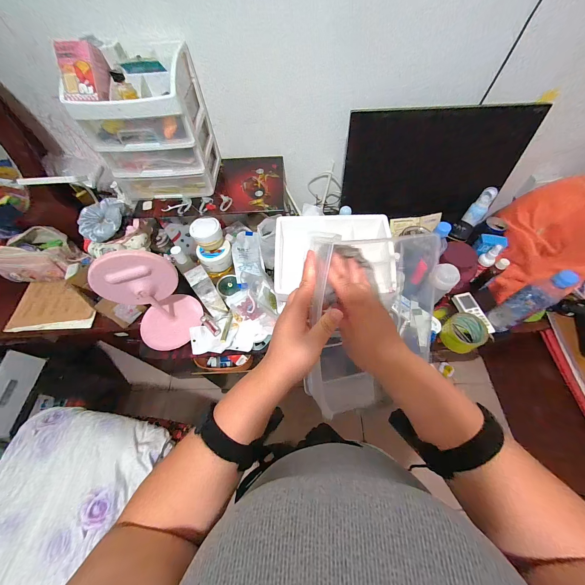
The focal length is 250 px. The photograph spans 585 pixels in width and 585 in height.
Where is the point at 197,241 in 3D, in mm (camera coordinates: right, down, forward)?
(-252, -137, 675)

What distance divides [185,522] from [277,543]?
0.123 metres

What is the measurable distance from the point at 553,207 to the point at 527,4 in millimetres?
460

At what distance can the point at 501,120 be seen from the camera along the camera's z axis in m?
0.666

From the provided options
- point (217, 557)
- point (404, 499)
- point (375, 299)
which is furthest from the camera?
point (375, 299)

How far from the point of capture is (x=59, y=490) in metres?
0.567

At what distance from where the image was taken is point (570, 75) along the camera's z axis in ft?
2.189

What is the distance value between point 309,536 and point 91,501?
0.653m

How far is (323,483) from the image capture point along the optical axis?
222mm

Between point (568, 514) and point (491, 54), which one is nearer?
point (568, 514)

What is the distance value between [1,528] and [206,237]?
0.763 m

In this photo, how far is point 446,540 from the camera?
0.171 metres

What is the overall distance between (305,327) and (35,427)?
0.844 m

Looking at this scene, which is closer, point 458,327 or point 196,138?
point 196,138

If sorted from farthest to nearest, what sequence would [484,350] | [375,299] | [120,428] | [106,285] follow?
[484,350]
[120,428]
[106,285]
[375,299]

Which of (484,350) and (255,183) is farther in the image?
(484,350)

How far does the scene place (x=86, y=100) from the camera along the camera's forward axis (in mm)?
503

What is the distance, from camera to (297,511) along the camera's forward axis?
0.194 m

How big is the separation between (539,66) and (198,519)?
47.93 inches

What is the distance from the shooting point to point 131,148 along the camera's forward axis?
59.5 centimetres

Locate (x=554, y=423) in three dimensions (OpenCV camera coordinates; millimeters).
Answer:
(1018, 511, 985)

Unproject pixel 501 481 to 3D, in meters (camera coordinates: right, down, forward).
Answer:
(0.189, 0.171, 0.228)

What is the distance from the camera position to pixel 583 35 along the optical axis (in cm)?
60.9
